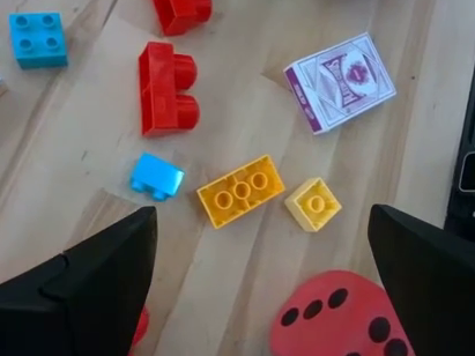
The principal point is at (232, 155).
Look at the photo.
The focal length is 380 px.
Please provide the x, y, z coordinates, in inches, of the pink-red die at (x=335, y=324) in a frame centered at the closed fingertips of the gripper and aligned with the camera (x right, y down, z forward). (2.2, 3.6, 5.2)
